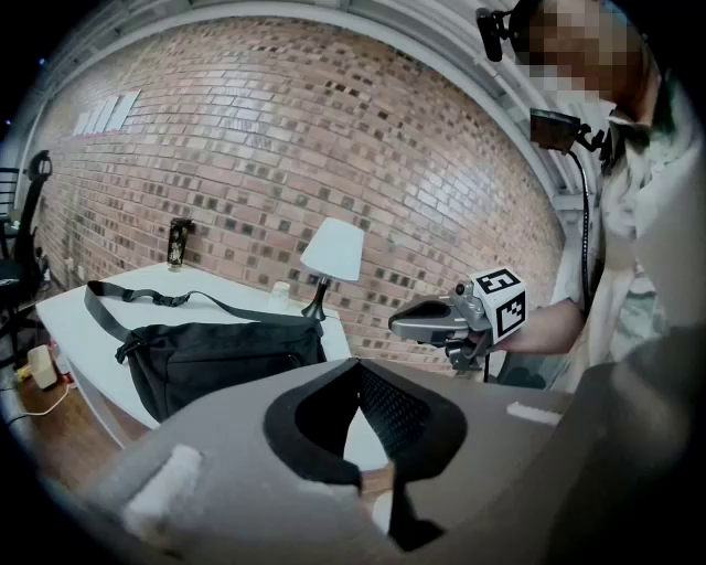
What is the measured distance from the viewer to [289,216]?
0.62 metres

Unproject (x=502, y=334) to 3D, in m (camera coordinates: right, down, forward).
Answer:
(0.191, 0.073, 0.168)

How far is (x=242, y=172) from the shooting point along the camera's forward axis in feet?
1.75

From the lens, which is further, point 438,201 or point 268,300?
point 438,201

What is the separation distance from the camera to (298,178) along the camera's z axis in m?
0.59

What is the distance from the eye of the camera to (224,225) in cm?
56.5

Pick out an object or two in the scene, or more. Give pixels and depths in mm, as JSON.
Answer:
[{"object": "bag", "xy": [221, 359], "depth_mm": 213}]

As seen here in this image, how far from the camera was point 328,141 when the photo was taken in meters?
0.58

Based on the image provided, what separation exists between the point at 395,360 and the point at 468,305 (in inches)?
33.33

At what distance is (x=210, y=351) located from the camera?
0.21 metres

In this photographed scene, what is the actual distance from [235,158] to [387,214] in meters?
0.70

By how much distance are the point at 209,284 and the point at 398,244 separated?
2.672 feet

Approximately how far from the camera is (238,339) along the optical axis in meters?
0.27

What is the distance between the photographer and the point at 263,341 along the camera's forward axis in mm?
306

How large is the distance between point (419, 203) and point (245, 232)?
2.597 ft

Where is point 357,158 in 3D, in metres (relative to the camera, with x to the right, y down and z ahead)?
(0.012, -0.522, 0.626)

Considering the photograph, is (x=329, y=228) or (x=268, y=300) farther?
(x=268, y=300)

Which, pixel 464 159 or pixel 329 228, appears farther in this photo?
pixel 464 159
